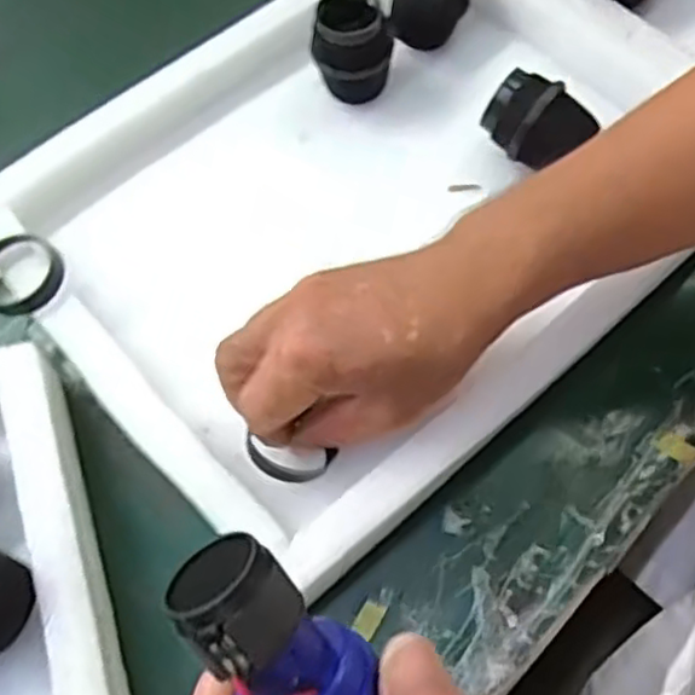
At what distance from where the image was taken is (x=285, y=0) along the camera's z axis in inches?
19.96

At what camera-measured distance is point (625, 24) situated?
0.484 metres

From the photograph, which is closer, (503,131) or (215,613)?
(215,613)

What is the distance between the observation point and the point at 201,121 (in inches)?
19.09

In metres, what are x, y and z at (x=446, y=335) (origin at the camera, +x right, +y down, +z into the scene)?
(0.041, -0.005, 0.335)

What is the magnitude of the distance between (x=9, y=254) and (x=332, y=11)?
0.228m

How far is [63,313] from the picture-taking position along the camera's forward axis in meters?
0.425

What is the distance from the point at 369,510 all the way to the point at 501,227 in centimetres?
13.8

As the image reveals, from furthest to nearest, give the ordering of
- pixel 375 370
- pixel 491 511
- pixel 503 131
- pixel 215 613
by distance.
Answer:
pixel 503 131, pixel 491 511, pixel 375 370, pixel 215 613

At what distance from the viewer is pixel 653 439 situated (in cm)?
40.6

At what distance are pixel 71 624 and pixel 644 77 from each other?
0.422m

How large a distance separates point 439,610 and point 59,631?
0.165 meters

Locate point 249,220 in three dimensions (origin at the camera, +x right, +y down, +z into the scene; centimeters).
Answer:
(-5.7, -7.5, 47.8)

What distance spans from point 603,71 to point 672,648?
333mm

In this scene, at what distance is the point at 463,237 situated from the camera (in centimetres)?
35.5

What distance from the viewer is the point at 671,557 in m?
0.474

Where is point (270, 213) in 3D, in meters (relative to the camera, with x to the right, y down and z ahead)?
(-0.045, -0.079, 0.479)

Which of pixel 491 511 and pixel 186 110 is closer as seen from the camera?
pixel 491 511

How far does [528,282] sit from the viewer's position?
33.4cm

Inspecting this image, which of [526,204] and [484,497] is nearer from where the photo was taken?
[526,204]

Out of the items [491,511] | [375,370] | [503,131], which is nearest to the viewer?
[375,370]

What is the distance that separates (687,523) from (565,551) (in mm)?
136

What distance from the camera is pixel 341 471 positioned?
0.391 meters
